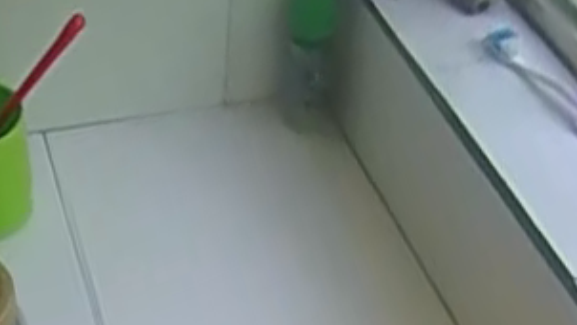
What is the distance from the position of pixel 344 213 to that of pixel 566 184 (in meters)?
0.321

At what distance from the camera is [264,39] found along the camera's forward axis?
914 millimetres

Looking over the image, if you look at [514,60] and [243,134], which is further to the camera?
[243,134]

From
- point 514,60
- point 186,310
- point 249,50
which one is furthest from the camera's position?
point 186,310

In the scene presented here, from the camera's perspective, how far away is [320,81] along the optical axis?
86.2cm

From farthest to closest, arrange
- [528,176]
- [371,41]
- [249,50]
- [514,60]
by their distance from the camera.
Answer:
[249,50], [371,41], [514,60], [528,176]

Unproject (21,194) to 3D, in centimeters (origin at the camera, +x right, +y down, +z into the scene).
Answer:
(-19.3, 2.3, 76.3)

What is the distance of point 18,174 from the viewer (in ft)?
2.443

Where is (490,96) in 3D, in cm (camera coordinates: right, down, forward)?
(12.8, -4.2, 70.4)

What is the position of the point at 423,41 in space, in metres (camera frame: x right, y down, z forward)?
(0.092, -0.084, 0.758)

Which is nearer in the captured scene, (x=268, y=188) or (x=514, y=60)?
(x=514, y=60)

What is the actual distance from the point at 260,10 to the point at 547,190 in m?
0.328

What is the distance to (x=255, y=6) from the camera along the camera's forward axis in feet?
2.881

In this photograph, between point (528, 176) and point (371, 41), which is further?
point (371, 41)

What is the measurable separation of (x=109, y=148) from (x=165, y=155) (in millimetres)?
50

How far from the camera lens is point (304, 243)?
0.983m

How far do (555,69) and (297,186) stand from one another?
0.288 m

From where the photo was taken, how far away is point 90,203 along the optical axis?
0.950 m

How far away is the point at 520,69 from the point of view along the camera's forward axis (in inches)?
28.76

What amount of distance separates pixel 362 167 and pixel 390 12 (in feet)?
0.527

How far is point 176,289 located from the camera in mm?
1011

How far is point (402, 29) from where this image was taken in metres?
0.792

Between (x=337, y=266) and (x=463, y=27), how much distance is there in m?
0.293
